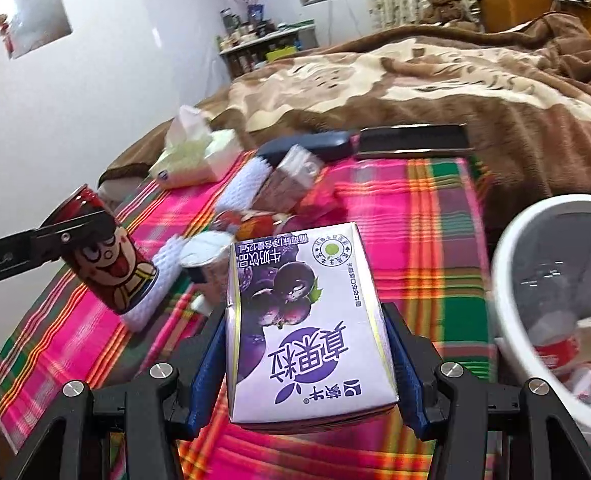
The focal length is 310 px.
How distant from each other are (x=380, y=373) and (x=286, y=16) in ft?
9.508

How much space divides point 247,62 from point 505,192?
7.873 feet

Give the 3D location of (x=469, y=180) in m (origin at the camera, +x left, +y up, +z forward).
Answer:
(-0.189, 0.063, 0.299)

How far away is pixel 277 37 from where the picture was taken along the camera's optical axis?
80.45 inches

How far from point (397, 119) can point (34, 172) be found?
144.9 centimetres

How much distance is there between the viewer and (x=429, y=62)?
0.911 meters

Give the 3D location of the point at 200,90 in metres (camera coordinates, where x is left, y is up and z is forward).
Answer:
(0.700, 1.084, 2.028)

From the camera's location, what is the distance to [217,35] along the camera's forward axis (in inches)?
84.12

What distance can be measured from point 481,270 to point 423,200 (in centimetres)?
10.5

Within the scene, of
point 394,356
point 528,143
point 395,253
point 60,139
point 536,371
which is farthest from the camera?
point 60,139

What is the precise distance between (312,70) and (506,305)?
4.306 ft

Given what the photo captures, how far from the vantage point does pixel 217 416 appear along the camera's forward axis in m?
0.183

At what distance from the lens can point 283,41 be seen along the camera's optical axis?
84.87 inches

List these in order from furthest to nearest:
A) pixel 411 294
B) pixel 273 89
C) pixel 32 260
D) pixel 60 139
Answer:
pixel 60 139
pixel 273 89
pixel 411 294
pixel 32 260

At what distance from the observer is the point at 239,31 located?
2.170 m

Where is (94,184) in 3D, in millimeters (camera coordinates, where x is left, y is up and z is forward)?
(1022, 275, 1335)

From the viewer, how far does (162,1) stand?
1541 mm

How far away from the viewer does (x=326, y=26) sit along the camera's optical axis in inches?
86.09

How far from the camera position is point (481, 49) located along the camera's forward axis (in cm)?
91.5

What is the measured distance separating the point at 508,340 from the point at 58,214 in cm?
29.4

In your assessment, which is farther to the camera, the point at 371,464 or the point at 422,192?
the point at 422,192

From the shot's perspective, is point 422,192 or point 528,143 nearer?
point 422,192

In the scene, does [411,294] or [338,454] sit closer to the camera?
[338,454]
